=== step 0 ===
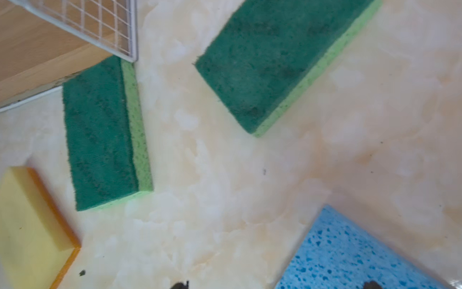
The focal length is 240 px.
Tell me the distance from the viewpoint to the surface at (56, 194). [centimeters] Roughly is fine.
roughly 28 centimeters
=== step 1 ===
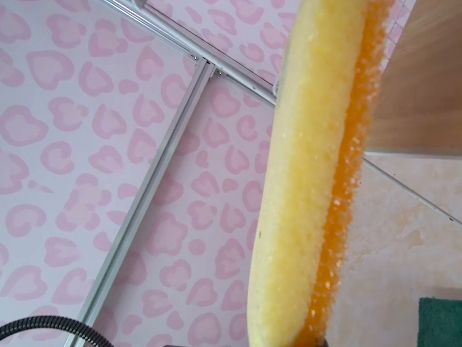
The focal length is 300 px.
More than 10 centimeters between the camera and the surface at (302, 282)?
nope
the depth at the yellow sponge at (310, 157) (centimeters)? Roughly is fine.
roughly 8 centimeters
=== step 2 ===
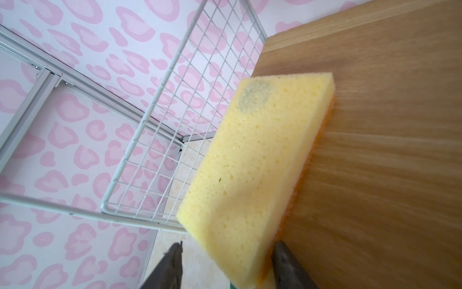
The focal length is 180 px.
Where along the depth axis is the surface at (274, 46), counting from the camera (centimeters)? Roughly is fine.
roughly 18 centimeters
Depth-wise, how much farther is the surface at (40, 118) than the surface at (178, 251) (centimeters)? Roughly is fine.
roughly 35 centimeters
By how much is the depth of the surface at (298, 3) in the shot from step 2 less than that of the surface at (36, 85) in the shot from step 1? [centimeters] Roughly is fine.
43 centimeters
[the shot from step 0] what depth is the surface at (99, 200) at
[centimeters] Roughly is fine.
roughly 22 centimeters
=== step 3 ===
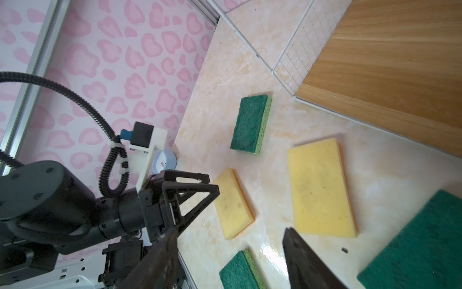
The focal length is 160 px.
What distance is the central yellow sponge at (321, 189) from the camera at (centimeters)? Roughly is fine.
roughly 21 centimeters
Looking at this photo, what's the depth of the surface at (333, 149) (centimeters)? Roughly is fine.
roughly 22 centimeters
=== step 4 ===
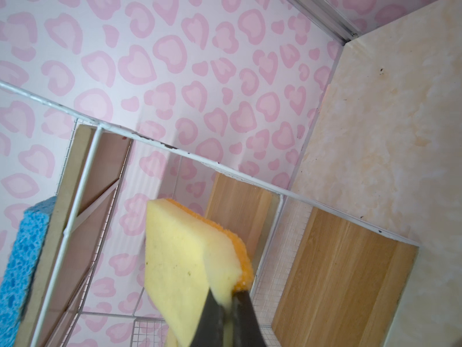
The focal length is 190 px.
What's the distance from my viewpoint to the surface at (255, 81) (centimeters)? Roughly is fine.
roughly 50 centimeters
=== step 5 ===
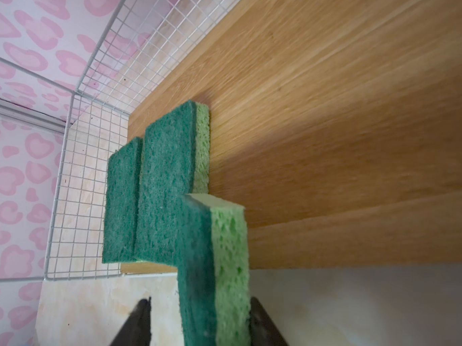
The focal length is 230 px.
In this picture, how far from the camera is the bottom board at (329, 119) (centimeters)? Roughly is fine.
roughly 12 centimeters
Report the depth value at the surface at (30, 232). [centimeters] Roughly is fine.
roughly 55 centimeters
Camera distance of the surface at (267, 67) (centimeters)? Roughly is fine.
roughly 16 centimeters
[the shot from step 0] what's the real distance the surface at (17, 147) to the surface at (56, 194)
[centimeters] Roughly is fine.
roughly 9 centimeters
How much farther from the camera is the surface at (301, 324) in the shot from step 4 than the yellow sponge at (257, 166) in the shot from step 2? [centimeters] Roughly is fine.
28 centimeters
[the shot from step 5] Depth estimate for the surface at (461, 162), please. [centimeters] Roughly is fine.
roughly 9 centimeters
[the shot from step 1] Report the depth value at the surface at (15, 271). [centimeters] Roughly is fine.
roughly 63 centimeters
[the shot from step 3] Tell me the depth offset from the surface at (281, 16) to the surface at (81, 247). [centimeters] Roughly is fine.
roughly -18 centimeters
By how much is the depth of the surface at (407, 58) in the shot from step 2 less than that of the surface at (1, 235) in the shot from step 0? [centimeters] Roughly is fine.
18 centimeters
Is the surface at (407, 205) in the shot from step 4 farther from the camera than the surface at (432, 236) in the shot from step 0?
yep
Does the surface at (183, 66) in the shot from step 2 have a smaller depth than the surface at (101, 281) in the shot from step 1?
yep
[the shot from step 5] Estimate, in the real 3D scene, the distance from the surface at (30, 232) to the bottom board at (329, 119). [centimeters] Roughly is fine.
roughly 76 centimeters
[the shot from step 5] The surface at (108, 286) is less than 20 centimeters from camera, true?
nope
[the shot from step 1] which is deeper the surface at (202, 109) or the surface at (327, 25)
the surface at (202, 109)
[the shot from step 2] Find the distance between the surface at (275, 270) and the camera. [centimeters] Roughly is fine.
roughly 9 centimeters
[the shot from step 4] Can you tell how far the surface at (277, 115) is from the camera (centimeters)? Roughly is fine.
roughly 54 centimeters
